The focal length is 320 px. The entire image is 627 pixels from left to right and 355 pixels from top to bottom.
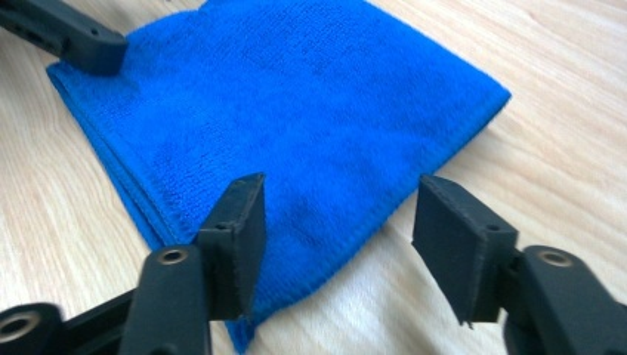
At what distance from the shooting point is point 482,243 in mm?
67

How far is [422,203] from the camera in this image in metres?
0.091

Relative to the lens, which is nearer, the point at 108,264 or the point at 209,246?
the point at 209,246

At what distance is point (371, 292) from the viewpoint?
112 mm

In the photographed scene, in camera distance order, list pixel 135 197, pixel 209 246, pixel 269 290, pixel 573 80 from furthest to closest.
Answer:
1. pixel 573 80
2. pixel 135 197
3. pixel 269 290
4. pixel 209 246

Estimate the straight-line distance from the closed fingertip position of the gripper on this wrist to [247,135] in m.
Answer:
0.043

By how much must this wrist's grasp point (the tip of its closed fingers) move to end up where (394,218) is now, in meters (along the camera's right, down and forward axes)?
(0.023, 0.008, 0.015)

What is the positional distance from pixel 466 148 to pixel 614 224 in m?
0.060

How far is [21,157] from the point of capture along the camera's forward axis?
148mm

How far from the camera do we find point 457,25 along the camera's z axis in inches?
7.58

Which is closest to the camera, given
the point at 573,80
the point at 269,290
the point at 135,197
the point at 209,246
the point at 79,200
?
the point at 209,246

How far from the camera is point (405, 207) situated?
129mm

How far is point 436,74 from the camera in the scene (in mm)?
130

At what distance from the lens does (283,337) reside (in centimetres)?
10.5

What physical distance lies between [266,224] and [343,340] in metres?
0.046

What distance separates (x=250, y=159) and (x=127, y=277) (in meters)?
0.063

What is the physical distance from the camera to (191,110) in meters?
0.134

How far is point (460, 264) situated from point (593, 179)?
105 millimetres

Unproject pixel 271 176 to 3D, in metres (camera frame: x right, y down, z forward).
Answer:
(-0.014, -0.001, 0.109)

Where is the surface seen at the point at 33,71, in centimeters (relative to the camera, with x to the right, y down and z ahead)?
(-15.7, -6.0, 18.0)

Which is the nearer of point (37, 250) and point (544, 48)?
point (37, 250)

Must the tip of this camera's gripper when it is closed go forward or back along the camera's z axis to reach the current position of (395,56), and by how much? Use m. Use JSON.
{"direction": "forward", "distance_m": 0.020}

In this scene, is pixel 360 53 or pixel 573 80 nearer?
pixel 360 53

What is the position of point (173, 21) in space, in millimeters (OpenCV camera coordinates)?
(-68, -78, 158)

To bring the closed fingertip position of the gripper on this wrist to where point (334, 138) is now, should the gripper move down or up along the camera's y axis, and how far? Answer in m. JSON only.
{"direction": "up", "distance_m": 0.023}

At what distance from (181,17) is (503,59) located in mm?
172

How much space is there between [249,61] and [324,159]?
0.217 ft
